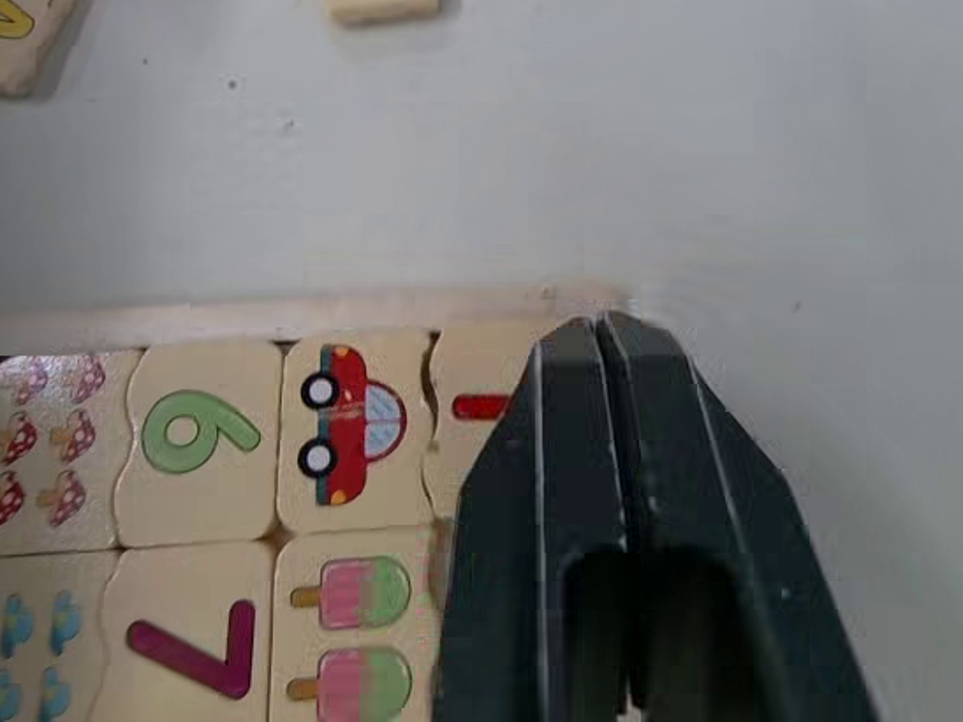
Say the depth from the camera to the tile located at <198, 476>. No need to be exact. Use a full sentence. Relative to the camera, the tile located at <198, 476> sits at a depth of 12 cm.
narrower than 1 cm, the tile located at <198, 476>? Nope
